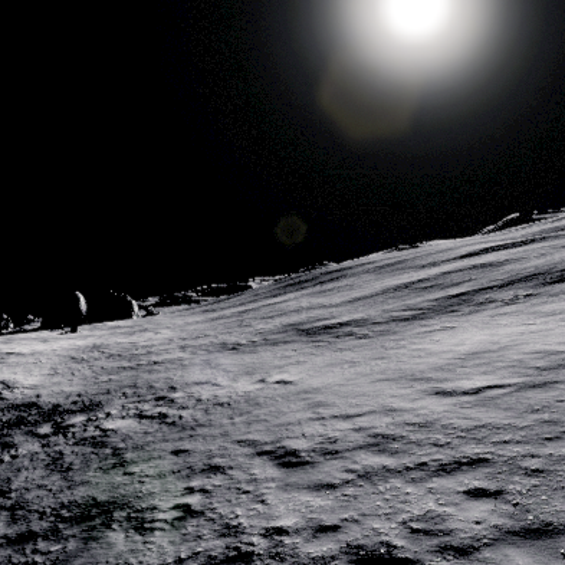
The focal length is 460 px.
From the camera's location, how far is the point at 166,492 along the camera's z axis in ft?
32.6

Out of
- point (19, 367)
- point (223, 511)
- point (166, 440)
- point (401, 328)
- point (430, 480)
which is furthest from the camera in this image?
point (19, 367)

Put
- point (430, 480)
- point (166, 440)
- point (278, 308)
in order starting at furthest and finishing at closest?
point (278, 308)
point (166, 440)
point (430, 480)

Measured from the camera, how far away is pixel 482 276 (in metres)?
35.9

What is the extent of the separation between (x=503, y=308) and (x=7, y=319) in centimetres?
5864

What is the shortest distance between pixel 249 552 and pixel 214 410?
9.52 metres

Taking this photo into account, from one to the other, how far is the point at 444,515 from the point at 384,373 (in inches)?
364

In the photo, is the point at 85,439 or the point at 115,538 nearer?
the point at 115,538

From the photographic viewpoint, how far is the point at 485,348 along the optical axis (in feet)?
51.2

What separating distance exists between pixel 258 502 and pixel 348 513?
1922 millimetres

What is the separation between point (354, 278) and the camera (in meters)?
75.4

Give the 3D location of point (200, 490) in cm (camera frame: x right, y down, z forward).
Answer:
(-175, 442, 949)

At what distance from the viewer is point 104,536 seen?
336 inches

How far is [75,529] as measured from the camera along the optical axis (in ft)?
30.3

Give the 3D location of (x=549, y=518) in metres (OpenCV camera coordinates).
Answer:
(3.29, 2.95, 5.84)

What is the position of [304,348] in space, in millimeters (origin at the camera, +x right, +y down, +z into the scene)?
(1059, 3575, 24203)

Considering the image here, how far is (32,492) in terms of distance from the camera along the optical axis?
12.2 meters

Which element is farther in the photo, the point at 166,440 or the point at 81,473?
the point at 166,440

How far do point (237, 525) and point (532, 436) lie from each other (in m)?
5.31

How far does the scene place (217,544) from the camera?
7184 mm

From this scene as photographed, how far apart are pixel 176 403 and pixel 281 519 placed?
11889 millimetres

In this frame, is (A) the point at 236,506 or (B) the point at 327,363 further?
(B) the point at 327,363

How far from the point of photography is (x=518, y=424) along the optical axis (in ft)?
29.0
